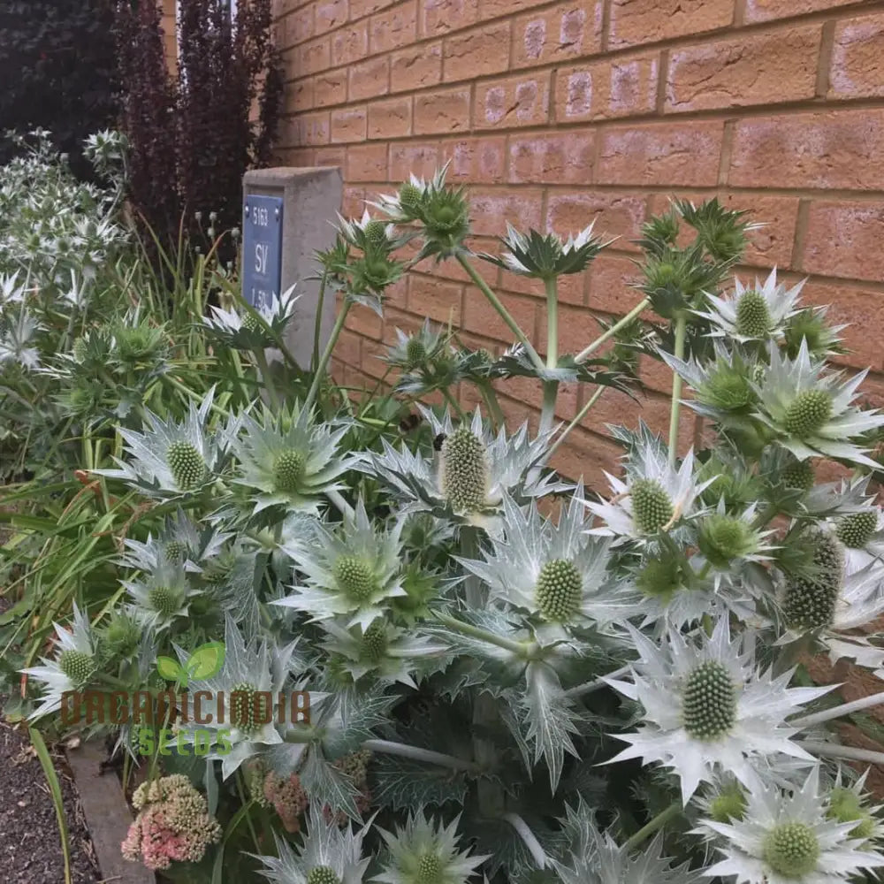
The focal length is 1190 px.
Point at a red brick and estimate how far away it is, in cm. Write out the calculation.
Position in the image: (745, 71)
Edges: (666, 87), (818, 57)
Apparent size = √((818 − 666)² + (87 − 57)²) = 155 px
Actual size ≈ 15.9 cm
Distance = focal length × actual size / apparent size = 1190 × 15.9 / 155 = 122.1 cm
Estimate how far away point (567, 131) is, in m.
1.471
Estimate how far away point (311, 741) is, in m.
0.922
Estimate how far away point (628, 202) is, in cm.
138.6
